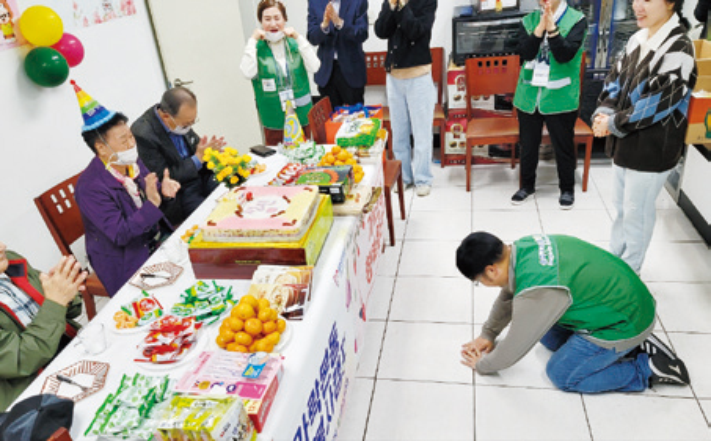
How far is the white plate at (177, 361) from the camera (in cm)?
158.4
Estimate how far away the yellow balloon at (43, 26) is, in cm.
286.3
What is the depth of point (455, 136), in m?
4.758
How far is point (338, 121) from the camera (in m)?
3.359
